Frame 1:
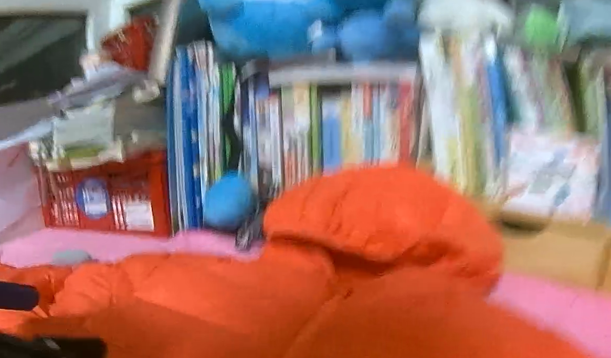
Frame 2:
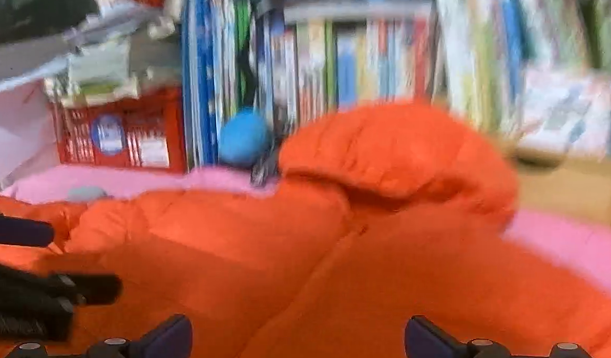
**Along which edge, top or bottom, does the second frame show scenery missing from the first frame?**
Bottom

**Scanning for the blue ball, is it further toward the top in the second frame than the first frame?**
Yes

